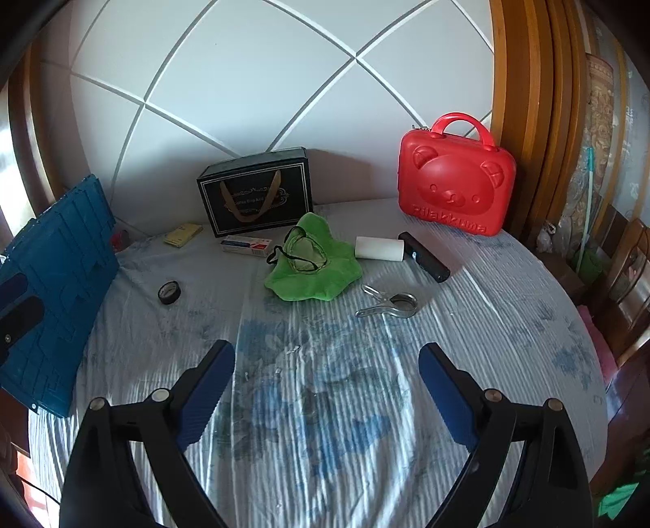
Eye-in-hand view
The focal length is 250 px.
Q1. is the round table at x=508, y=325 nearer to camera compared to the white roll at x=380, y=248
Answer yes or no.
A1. yes

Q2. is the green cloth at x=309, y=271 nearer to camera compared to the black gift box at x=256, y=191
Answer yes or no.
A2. yes

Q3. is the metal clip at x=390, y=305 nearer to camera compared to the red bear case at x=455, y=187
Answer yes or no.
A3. yes

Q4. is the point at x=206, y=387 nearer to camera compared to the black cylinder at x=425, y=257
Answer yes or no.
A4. yes

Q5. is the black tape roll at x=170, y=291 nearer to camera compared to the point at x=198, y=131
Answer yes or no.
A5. yes

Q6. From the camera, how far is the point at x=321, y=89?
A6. 52.4 cm

